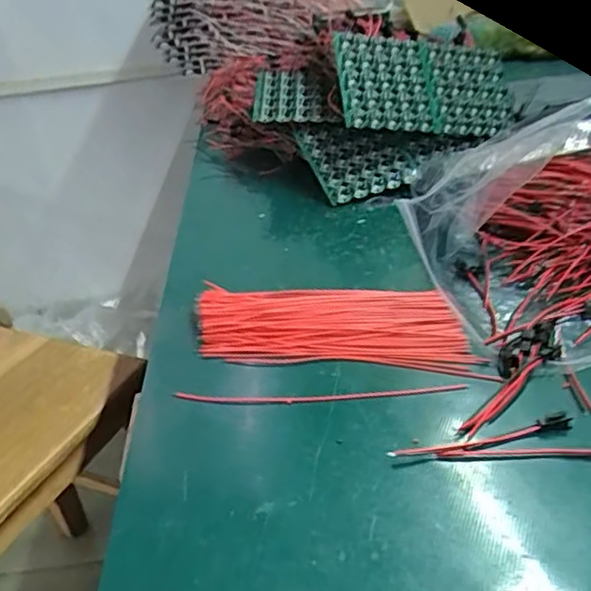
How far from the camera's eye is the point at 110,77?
1327 millimetres

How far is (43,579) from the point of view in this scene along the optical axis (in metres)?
1.100

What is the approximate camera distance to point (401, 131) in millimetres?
643

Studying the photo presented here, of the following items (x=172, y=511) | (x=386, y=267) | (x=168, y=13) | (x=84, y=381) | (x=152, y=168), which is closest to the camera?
(x=172, y=511)

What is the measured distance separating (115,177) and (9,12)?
0.404 meters

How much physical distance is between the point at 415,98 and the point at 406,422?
15.66 inches

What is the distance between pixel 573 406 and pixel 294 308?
0.183 m

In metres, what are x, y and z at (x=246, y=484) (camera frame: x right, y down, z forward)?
(-0.025, 0.097, 0.322)

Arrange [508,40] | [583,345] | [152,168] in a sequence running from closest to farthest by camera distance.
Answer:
[583,345] < [508,40] < [152,168]

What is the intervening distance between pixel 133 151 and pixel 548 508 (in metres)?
1.334

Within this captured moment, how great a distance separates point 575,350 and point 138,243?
1380 millimetres

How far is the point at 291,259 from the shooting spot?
57.1cm

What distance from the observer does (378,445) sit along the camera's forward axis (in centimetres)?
33.5

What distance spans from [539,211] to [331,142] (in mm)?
238

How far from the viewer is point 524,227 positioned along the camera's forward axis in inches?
19.87

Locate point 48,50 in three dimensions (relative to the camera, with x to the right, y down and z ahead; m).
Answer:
(-0.519, -0.514, 1.322)

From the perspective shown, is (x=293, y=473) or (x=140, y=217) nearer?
(x=293, y=473)

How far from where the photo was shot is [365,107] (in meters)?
0.608

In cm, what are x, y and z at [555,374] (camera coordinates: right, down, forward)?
(15.6, 4.7, 37.7)

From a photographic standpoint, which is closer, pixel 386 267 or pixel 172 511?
pixel 172 511

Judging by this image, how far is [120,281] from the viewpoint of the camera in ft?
5.585

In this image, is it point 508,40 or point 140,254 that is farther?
point 140,254

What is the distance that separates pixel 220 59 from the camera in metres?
1.106
